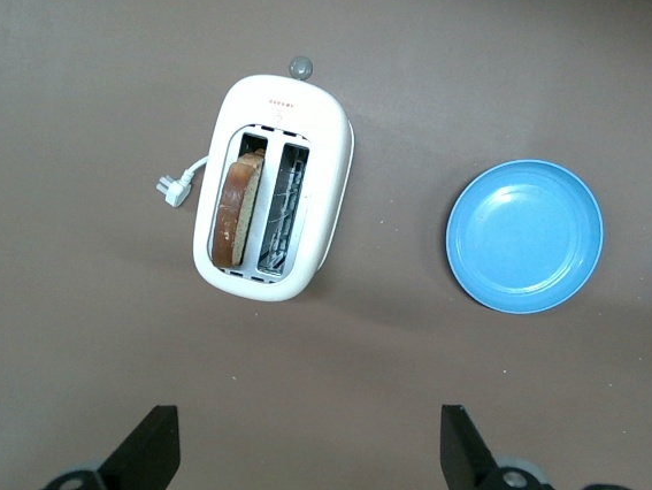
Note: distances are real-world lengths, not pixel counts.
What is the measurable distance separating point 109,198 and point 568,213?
61.0 cm

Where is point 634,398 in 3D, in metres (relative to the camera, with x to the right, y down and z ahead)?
(0.428, 0.213, 0.599)

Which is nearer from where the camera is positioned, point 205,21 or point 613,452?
point 205,21

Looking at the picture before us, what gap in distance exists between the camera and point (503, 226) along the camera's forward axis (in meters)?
0.572

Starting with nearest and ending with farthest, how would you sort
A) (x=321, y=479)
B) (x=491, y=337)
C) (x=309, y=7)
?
(x=309, y=7) < (x=491, y=337) < (x=321, y=479)

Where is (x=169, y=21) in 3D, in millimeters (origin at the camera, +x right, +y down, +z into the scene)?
(-201, -288, 576)

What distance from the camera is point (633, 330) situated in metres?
0.586

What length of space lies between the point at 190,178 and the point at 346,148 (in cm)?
23.6

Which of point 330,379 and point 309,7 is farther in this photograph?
point 330,379

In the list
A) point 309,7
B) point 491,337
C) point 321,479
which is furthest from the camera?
point 321,479

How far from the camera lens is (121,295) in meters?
0.635

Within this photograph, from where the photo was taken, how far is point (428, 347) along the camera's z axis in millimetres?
611

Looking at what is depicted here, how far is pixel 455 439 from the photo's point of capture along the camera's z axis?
0.415 ft

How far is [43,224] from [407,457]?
612 mm

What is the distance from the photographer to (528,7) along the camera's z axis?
1.773ft

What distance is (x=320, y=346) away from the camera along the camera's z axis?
623mm

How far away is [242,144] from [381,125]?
21.2 centimetres

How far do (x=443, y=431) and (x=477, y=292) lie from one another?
1.516 ft

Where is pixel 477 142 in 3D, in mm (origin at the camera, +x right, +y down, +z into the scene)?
(196, -133, 568)

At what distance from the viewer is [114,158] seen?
0.607 meters

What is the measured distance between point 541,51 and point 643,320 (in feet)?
1.251

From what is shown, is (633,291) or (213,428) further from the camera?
(213,428)

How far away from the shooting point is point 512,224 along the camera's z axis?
0.570 metres
